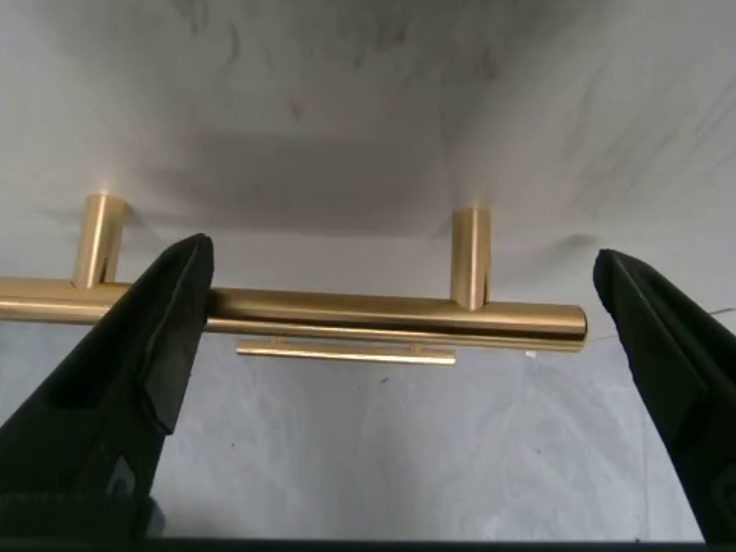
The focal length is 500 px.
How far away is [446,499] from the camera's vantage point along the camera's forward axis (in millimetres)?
468

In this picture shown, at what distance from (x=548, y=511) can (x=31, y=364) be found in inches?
20.53

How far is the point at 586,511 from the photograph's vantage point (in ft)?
1.509

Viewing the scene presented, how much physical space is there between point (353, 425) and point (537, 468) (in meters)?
0.177

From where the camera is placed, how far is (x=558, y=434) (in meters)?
0.472

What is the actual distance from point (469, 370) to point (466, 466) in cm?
9.0

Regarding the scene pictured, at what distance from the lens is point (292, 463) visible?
1.554 ft

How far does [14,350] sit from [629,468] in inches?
24.05

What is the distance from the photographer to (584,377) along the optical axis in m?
0.480

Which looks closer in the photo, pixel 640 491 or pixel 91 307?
pixel 91 307

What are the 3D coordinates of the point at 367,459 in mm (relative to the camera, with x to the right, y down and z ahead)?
(0, 173, 474)

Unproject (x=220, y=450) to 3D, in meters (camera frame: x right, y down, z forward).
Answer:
(-0.141, 0.166, 0.478)

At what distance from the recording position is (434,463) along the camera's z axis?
0.472 m

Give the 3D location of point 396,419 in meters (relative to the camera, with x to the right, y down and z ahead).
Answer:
(0.028, 0.137, 0.480)

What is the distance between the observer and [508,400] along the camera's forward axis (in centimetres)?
47.8

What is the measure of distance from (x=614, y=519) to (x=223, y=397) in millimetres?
384

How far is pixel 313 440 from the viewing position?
0.478m

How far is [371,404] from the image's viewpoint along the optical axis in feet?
1.585

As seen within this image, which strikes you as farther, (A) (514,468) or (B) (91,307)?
(A) (514,468)

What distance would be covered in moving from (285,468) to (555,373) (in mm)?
273
